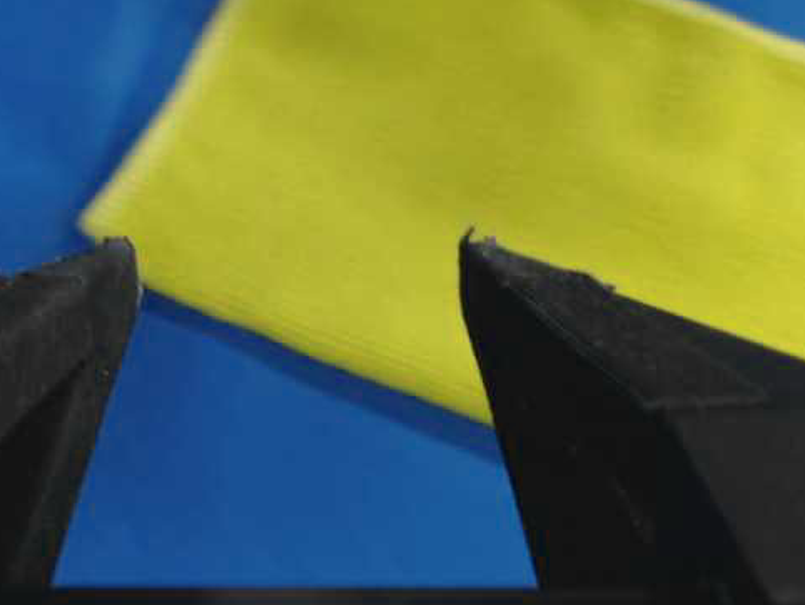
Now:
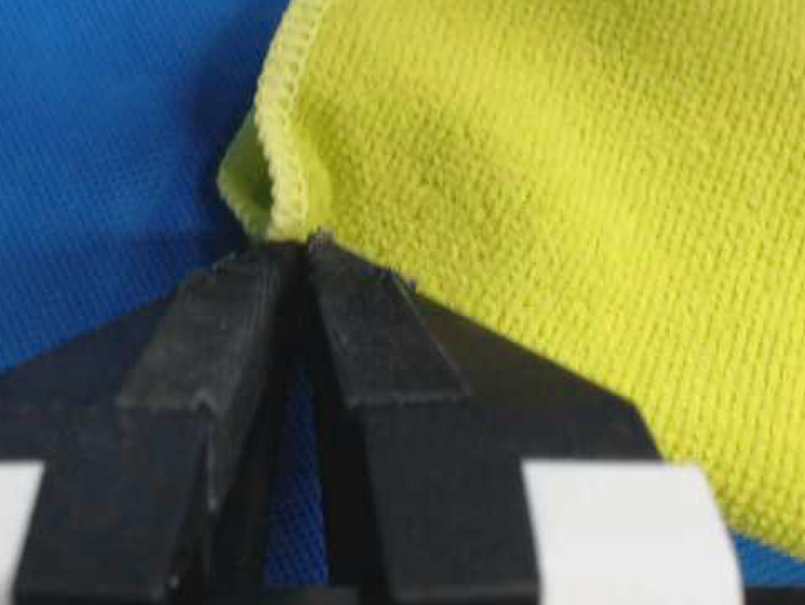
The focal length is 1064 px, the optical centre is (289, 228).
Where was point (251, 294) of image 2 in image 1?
on the gripper
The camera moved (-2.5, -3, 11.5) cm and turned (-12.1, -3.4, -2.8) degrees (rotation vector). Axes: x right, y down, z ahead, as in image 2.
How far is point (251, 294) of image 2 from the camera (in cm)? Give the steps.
In image 1: it moves with the camera, so can't triangulate
Estimated depth ~ 11.3 cm
